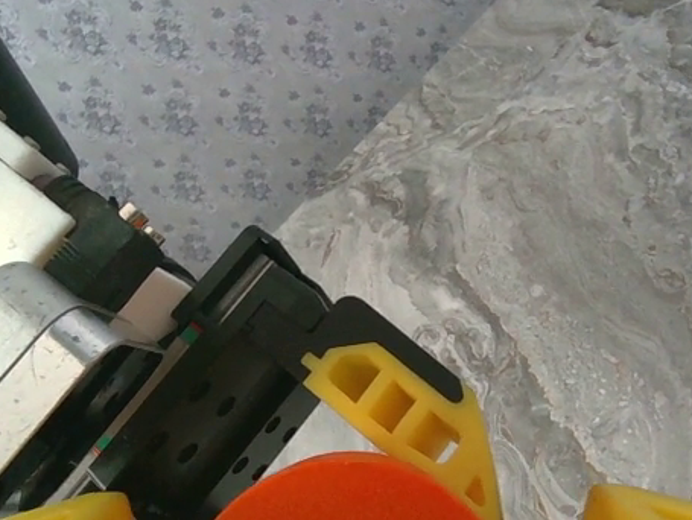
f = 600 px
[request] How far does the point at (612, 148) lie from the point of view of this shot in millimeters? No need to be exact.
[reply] Approximately 484 millimeters
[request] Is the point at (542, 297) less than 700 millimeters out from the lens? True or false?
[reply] True
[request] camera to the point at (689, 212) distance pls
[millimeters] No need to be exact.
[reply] Approximately 408 millimeters
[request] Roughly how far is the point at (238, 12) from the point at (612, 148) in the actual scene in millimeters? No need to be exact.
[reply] Approximately 439 millimeters
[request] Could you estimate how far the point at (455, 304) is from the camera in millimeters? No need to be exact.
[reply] Approximately 496 millimeters
